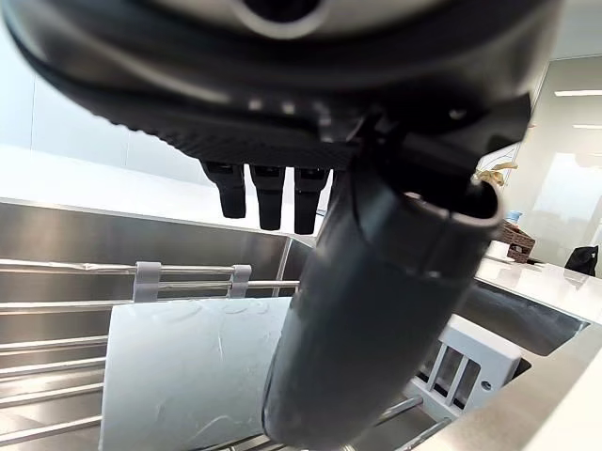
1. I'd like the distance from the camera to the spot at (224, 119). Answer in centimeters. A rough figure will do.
6 cm
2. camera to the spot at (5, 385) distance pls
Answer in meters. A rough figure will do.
0.17 m
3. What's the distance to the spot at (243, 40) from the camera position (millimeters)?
44 mm
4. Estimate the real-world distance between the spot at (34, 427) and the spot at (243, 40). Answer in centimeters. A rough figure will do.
23 cm
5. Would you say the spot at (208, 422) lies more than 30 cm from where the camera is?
no
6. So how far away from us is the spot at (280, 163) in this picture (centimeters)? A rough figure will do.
9 cm
